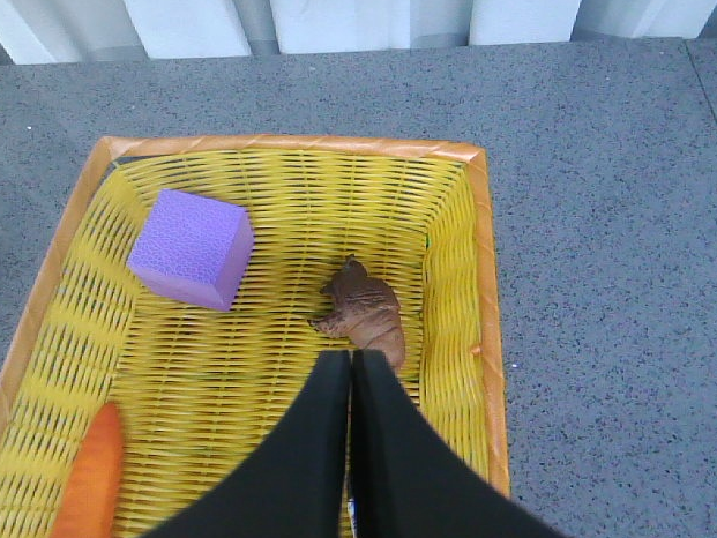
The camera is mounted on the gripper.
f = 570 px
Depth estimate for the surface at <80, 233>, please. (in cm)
The surface at <80, 233> appears at a camera distance of 38.9cm.
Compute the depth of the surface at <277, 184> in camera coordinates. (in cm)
Seen from the camera, the surface at <277, 184> lies at a depth of 43.0cm.
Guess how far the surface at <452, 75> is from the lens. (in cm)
The surface at <452, 75> sits 52.4cm from the camera.
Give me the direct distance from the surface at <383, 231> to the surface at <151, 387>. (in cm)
The real-world distance between the surface at <383, 231> and the surface at <151, 387> is approximately 20.2cm.
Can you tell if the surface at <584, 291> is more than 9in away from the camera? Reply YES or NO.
YES
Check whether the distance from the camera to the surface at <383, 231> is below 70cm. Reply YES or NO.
YES
